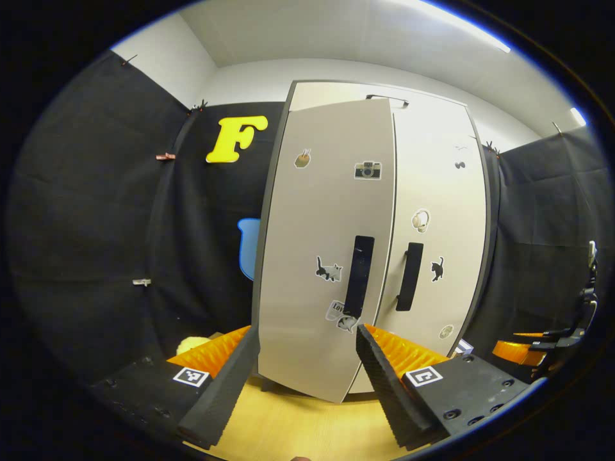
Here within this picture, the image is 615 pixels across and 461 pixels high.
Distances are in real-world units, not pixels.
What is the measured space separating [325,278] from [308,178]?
23.0cm

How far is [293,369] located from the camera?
39.1 centimetres

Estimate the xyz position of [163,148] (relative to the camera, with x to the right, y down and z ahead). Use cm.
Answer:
(-76.8, -50.1, 81.1)

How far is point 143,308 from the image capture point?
0.723m

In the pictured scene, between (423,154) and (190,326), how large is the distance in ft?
4.147

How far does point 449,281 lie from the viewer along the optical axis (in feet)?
1.161

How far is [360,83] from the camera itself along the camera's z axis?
0.415 m

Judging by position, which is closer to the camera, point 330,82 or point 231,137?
point 330,82

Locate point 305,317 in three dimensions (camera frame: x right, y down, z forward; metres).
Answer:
(-0.005, 0.205, 0.393)

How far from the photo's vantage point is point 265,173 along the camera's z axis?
2.827 feet

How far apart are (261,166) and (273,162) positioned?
480mm

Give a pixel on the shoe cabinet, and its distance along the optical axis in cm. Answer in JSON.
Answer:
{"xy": [411, 102], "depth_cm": 38.4}

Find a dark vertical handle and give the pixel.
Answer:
(359, 275)

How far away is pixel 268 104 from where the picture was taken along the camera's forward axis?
2.914 feet

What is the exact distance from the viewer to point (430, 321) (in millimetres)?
352

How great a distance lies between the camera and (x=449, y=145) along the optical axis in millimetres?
365

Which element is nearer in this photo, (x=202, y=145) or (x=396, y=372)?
(x=396, y=372)

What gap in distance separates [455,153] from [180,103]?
1.355 metres

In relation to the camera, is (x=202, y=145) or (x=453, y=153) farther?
(x=202, y=145)
